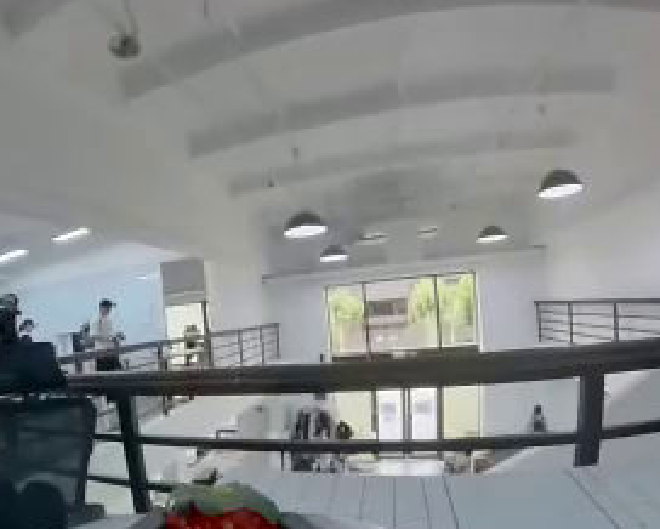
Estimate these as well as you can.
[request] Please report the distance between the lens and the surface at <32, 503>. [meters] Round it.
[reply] That's 0.71 m.
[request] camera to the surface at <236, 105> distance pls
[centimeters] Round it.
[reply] Looks like 422 cm.
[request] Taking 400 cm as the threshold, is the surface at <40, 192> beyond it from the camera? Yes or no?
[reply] No.
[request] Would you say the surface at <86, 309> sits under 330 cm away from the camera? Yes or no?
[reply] No.
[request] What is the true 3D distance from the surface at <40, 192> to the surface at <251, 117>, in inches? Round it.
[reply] About 113 in.
